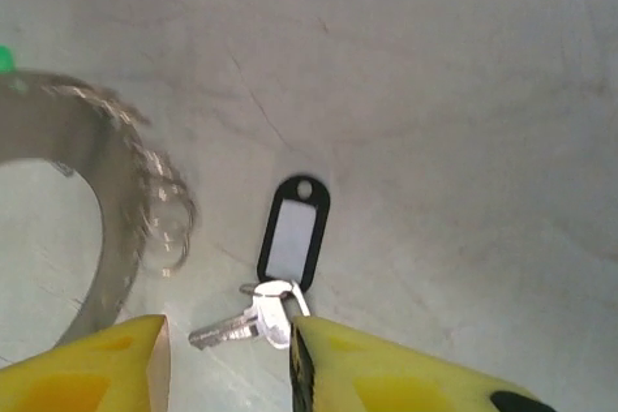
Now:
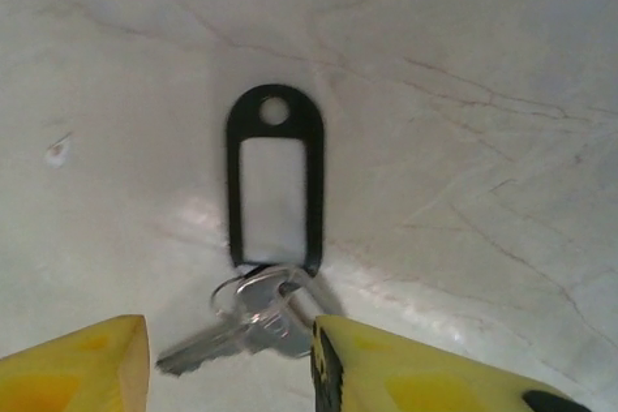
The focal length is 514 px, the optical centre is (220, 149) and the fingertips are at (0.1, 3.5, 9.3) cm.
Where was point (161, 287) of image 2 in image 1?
[208, 284]
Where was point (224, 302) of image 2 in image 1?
[245, 298]
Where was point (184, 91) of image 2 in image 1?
[258, 169]
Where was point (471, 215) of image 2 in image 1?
[400, 273]
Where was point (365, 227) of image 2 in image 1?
[339, 268]
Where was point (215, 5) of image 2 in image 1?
[287, 128]
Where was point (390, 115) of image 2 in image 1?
[366, 206]
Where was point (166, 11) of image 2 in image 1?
[261, 125]
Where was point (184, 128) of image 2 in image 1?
[251, 189]
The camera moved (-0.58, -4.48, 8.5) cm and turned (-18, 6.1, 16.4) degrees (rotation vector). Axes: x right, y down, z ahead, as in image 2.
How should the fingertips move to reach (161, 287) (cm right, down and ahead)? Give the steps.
Match in image 1: (208, 284)
Lens distortion: small
With the camera's turn undone = (208, 284) rotated by (18, -6.1, -16.4) degrees = (169, 127)
Shift in y = 127 - 287 = -160 px
Pixels from centre = 127 - 149 = -22 px
Depth = (focal length · move down - pixels from centre · move ahead) / shift = (514 · (-4.48) - (-22) · 8.5) / (-160) = (-2302.72 - (-187)) / (-160) = -2115.72 / (-160) = 13.2 cm
Right of the camera = (x - centre x) · depth / focal length = (161 - 220) · 13.2 / 514 = -1.5 cm
Down from the camera = (y - centre y) · depth / focal length = (287 - 149) · 13.2 / 514 = 3.5 cm
Offset = (right, down, depth) - fingertips = (-1.5, 3.5, 13.2) - (0.1, 3.5, 9.3) = (-1.6, 0.0, 3.9) cm
Between the fingers? no
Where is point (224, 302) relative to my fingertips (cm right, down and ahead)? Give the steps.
Match in image 1: (245, 298)
Lens distortion: small
With the camera's turn undone = (245, 298) rotated by (18, -6.1, -16.4) degrees = (207, 130)
Shift in y = 130 - 302 = -172 px
Pixels from centre = 130 - 149 = -19 px
Depth = (focal length · move down - pixels from centre · move ahead) / shift = (514 · (-4.48) - (-19) · 8.5) / (-172) = (-2302.72 - (-161.5)) / (-172) = -2141.22 / (-172) = 12.4 cm
Right of the camera = (x - centre x) · depth / focal length = (224 - 220) · 12.4 / 514 = 0.1 cm
Down from the camera = (y - centre y) · depth / focal length = (302 - 149) · 12.4 / 514 = 3.7 cm
Offset = (right, down, depth) - fingertips = (0.1, 3.7, 12.4) - (0.1, 3.5, 9.3) = (0.0, 0.2, 3.1) cm
Between the fingers? no
